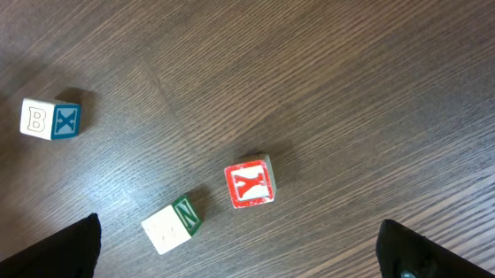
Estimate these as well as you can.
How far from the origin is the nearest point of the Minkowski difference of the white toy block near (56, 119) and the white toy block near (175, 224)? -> Approx. 3.8 inches.
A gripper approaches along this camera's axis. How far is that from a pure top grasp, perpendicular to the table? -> Approx. 11°.
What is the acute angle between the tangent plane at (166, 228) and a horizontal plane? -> Approx. 1°.
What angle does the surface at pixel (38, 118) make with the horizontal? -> Approx. 0°.
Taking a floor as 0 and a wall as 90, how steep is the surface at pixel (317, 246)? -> Approx. 0°.
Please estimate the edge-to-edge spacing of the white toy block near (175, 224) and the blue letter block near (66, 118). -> Approx. 3.9 inches.
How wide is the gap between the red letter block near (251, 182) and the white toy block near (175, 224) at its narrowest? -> Approx. 1.5 inches.
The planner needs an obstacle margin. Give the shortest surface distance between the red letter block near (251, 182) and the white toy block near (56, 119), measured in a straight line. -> Approx. 5.6 inches.
